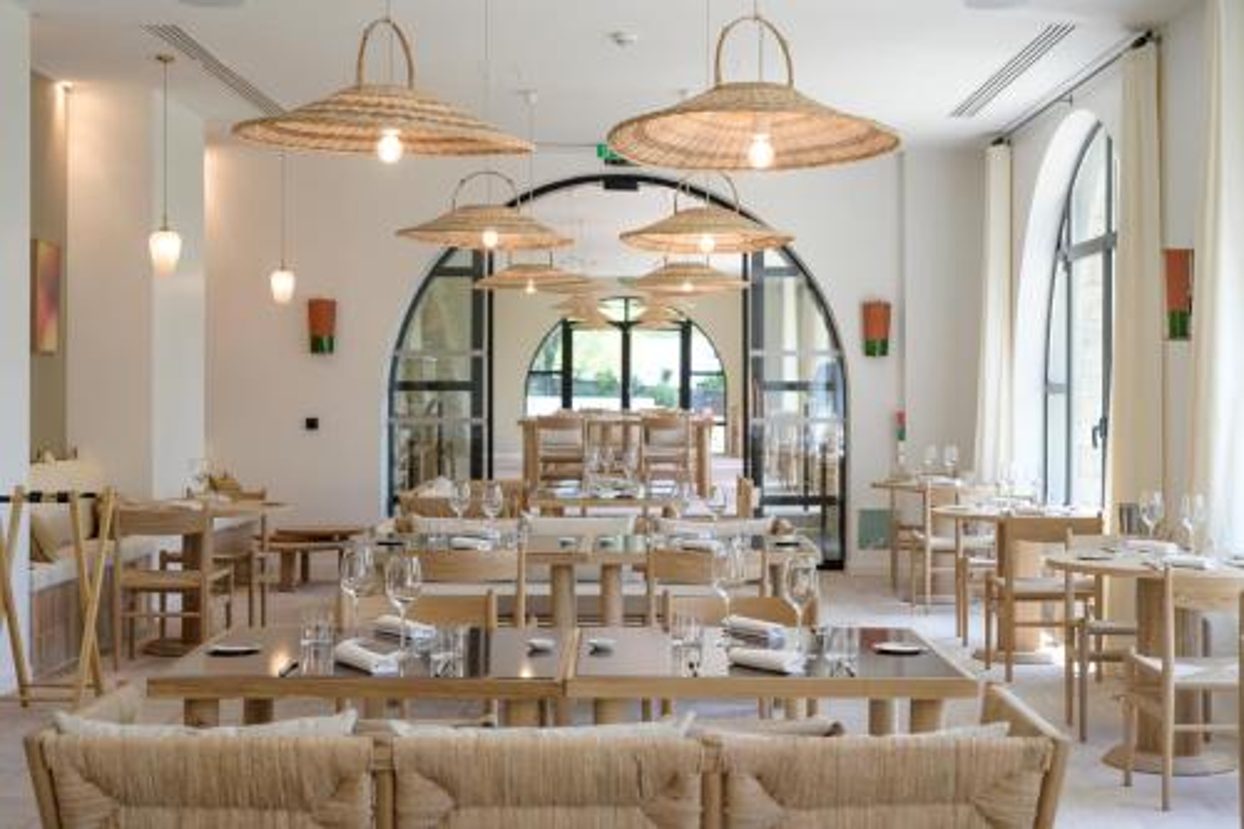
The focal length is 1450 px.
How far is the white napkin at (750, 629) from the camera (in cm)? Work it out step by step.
Opposite edges: (721, 625), (786, 638)
Real size ≈ 19.0 cm
Size in the image = √((786 - 721)² + (638 - 625)²) = 66 px
Distance = focal length · real size / size in the image = 1450 · 19.0 / 66 = 417.4 cm
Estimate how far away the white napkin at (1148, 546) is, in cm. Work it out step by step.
Opposite edges: (1123, 544), (1181, 552)
Real size ≈ 26.3 cm
Size in the image = √((1181 - 1123)² + (552 - 544)²) = 59 px
Distance = focal length · real size / size in the image = 1450 · 26.3 / 59 = 646.4 cm
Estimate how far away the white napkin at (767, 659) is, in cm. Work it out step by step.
Opposite edges: (728, 659), (806, 662)
Real size ≈ 20.3 cm
Size in the image = √((806 - 728)² + (662 - 659)²) = 78 px
Distance = focal length · real size / size in the image = 1450 · 20.3 / 78 = 377.4 cm
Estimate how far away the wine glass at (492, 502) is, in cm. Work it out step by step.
Opposite edges: (492, 479), (492, 524)
Real size ≈ 23.6 cm
Size in the image = 524 - 479 = 45 px
Distance = focal length · real size / size in the image = 1450 · 23.6 / 45 = 760.4 cm
